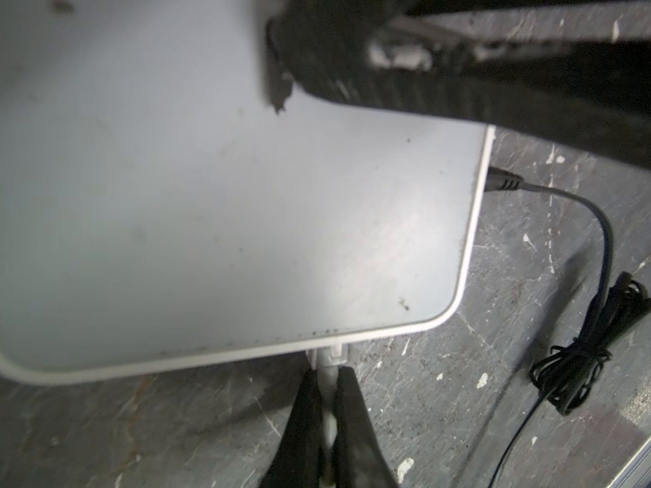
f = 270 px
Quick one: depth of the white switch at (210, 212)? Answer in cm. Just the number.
5.5
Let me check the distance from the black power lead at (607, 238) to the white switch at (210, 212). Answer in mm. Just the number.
179
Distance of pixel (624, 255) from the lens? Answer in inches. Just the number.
5.6
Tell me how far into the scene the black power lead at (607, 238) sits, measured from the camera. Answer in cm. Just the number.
13.2
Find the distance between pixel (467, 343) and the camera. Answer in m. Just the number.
0.120
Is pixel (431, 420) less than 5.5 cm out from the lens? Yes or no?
No
